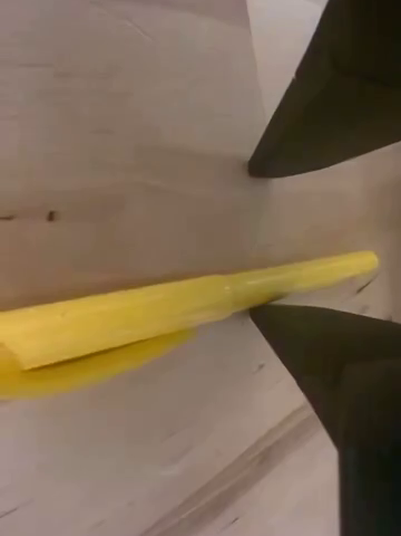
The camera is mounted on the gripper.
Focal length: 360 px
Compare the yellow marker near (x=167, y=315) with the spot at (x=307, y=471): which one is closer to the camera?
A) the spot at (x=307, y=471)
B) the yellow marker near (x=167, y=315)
B

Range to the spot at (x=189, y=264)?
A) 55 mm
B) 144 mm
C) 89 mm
C

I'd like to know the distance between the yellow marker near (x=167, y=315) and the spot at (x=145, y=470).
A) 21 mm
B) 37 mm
B

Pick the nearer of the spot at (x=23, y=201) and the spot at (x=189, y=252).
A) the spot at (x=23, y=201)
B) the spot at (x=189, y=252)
A

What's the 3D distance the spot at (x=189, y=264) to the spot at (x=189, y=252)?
3 mm

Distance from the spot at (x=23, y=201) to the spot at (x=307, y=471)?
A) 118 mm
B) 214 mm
A

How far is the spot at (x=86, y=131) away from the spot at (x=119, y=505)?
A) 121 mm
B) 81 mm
B

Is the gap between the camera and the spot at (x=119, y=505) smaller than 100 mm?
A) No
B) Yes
B

